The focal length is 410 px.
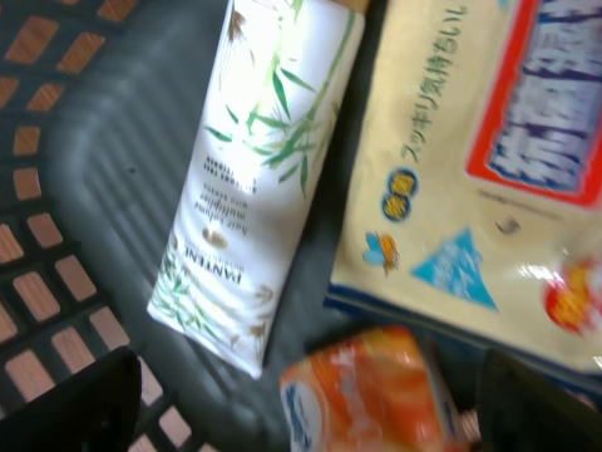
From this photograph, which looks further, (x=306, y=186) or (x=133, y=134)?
(x=133, y=134)

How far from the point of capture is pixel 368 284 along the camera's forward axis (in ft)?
0.607

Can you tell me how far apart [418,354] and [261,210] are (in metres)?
0.092

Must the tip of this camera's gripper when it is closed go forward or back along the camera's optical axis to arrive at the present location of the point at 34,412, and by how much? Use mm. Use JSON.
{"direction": "back", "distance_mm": 31}

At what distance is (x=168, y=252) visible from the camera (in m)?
0.215

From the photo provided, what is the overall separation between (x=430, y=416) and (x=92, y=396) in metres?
0.129

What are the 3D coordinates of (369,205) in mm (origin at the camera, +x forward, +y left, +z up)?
(172, -29, 9)

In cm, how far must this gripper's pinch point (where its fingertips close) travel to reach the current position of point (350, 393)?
9.6

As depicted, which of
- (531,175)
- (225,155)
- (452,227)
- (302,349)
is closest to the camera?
(531,175)

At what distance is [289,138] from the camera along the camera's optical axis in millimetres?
162

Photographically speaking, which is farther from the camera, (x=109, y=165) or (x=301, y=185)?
(x=109, y=165)

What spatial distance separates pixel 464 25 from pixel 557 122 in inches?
1.85

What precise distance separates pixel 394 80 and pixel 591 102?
0.065m

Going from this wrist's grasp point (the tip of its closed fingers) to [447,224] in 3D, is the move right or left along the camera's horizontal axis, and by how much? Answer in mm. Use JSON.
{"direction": "right", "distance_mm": 55}

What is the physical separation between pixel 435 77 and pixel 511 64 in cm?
2.5

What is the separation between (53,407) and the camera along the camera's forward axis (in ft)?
0.218

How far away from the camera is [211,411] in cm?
25.3

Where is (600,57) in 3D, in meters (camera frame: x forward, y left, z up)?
(0.112, -0.084, 0.047)

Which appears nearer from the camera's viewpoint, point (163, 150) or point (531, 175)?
point (531, 175)

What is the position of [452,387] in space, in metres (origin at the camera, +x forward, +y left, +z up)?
(0.180, -0.067, -0.072)

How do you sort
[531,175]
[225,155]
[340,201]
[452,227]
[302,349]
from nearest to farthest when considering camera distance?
[531,175] < [452,227] < [225,155] < [340,201] < [302,349]

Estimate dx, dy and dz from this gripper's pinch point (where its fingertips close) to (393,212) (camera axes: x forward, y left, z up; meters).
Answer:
(0.070, -0.038, 0.039)

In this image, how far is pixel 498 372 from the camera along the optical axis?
88 mm

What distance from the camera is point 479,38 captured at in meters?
0.138

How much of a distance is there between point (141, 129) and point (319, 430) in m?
0.180

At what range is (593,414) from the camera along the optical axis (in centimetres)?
6.4

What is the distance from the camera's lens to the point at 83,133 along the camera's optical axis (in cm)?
23.7
